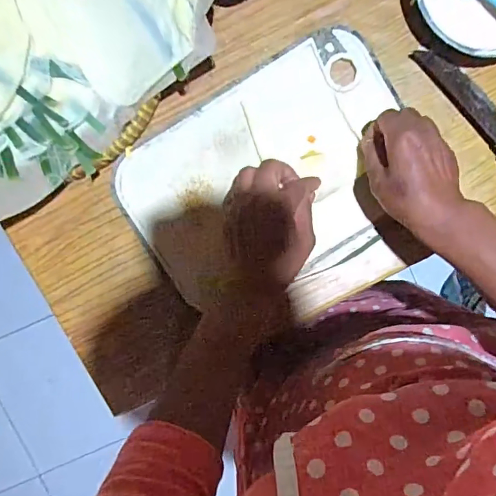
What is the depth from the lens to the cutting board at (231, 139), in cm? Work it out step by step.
Edges: (155, 260), (400, 102)
True size parallel to the image plane ≈ 29.7 cm
Size in pixels = √((400 − 155)² + (260 − 102)²) = 292 px
Focal length ≈ 440 px
Distance = focal length × true size ÷ size in pixels = 440 × 29.7 ÷ 292 = 44.8 cm
